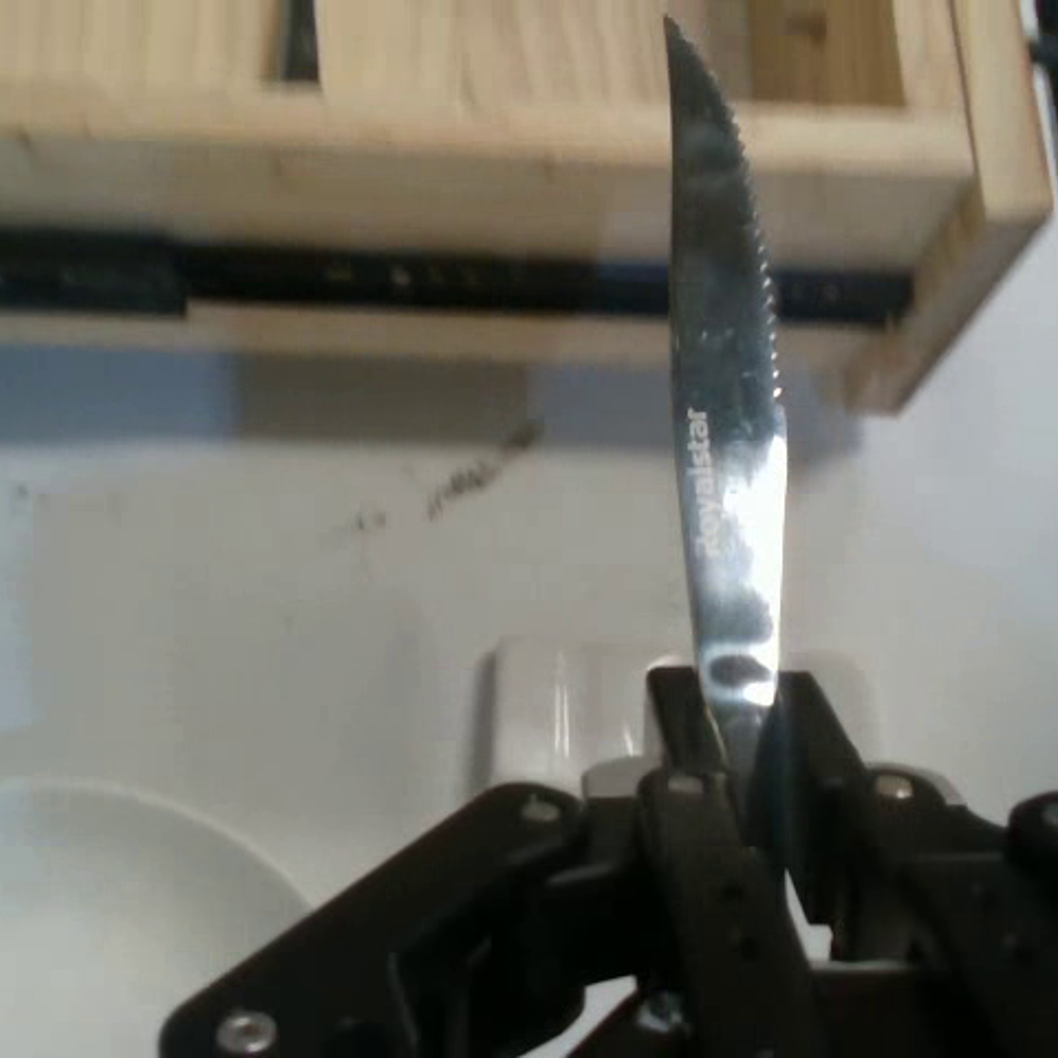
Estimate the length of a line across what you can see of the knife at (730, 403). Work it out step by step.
Physical span ≈ 1.4 cm
Edges: (674, 407), (782, 400)
Span in pixels = √((782 - 674)² + (407 - 400)²) = 108 px
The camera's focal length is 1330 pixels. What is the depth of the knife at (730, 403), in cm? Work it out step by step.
Depth = focal length × physical span / span in pixels = 1330 × 1.4 / 108 = 17.2 cm
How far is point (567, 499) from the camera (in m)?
0.391
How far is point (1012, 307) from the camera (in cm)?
42.7
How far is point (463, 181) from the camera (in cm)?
30.1
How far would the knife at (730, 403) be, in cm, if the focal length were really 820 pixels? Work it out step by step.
Depth = focal length × physical span / span in pixels = 820 × 1.4 / 108 = 10.6 cm
